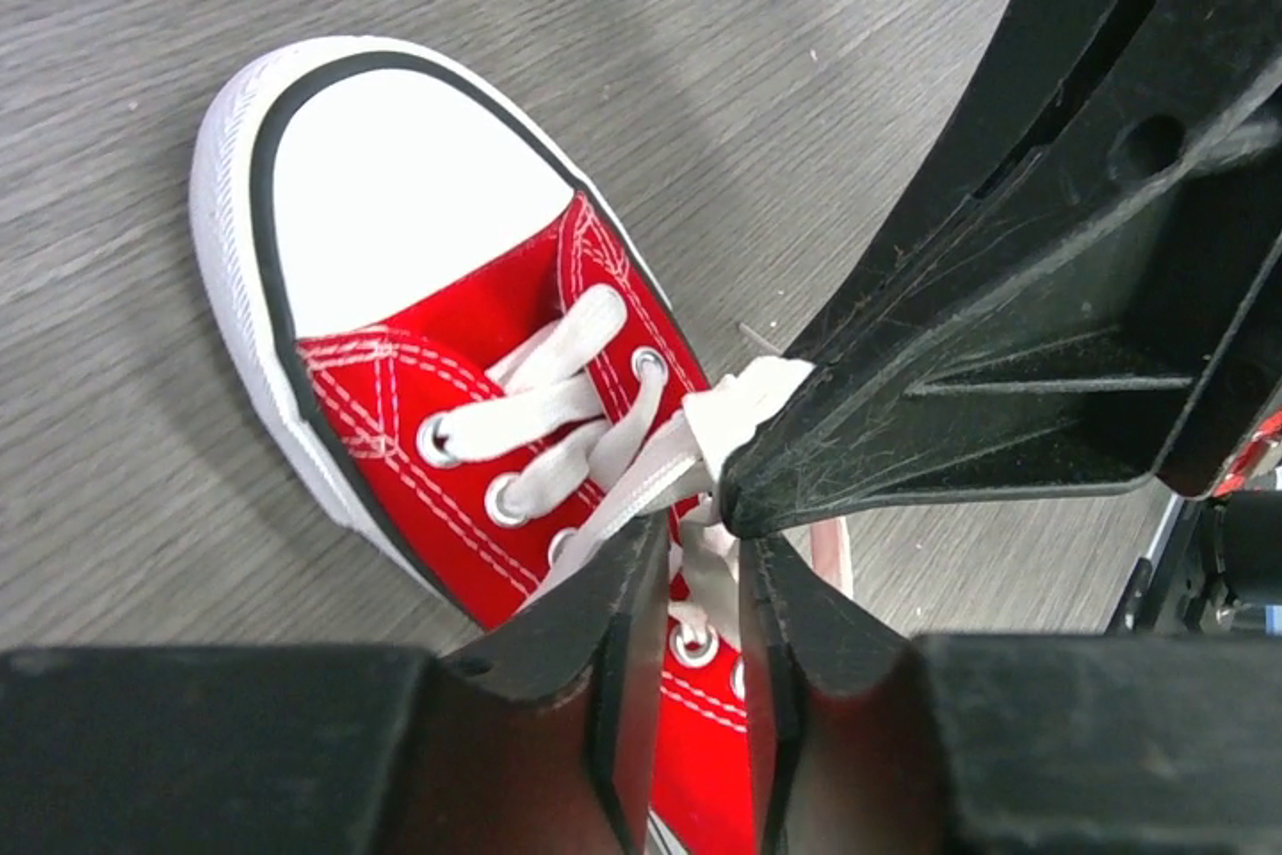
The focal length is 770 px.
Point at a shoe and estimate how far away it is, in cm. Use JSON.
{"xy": [474, 378], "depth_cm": 14.1}
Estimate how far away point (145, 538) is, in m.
0.146
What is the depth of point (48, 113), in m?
0.143
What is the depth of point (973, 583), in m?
0.305
